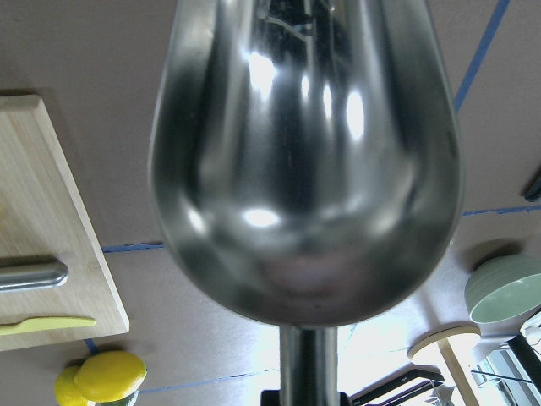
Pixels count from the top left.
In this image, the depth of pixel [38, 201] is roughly 320 mm.
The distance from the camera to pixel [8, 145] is 279 mm.
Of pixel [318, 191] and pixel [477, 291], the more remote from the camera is pixel [477, 291].
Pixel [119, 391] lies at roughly 519 mm from the camera.
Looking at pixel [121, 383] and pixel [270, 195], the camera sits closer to pixel [270, 195].
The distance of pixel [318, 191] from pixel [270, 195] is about 13 mm.
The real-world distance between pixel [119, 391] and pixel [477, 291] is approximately 509 mm.
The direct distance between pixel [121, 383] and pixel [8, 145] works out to 373 mm.
